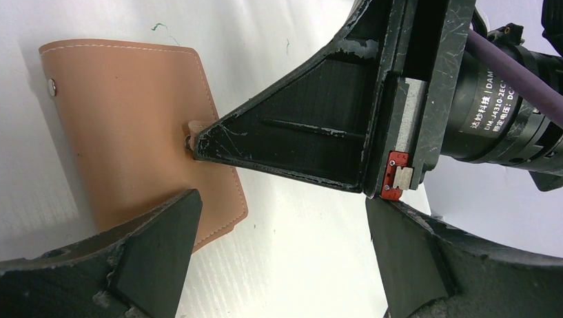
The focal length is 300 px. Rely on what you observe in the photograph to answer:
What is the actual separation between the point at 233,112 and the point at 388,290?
0.100 metres

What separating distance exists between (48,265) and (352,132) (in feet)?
0.357

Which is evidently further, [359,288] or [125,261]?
[359,288]

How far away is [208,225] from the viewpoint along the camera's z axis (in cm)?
16.1

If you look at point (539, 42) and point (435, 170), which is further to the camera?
point (435, 170)

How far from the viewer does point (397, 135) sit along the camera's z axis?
113 millimetres

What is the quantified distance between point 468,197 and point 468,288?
0.654m

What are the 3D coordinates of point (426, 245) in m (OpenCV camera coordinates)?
(0.042, 0.025, 0.085)

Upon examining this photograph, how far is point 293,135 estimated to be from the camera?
13.5cm

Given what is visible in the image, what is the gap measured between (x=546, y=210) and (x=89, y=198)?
0.715 meters

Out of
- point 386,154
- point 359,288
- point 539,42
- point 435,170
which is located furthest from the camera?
point 435,170

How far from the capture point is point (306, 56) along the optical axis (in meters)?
0.303

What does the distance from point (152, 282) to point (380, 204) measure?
9.0 cm

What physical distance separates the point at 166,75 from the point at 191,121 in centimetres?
2.6

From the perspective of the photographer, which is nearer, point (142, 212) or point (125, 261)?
point (125, 261)

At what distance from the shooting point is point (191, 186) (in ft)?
0.502

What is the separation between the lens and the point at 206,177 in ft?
0.532

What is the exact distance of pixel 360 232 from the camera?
32.0cm

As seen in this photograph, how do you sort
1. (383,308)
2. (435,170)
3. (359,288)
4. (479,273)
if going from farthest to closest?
(435,170), (383,308), (359,288), (479,273)

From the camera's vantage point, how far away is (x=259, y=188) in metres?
0.211

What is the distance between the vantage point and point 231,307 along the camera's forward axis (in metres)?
0.173

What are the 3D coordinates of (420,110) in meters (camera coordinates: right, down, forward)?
(0.053, -0.018, 0.112)

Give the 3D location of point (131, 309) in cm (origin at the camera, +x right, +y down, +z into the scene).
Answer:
(-4.2, 4.2, 8.3)
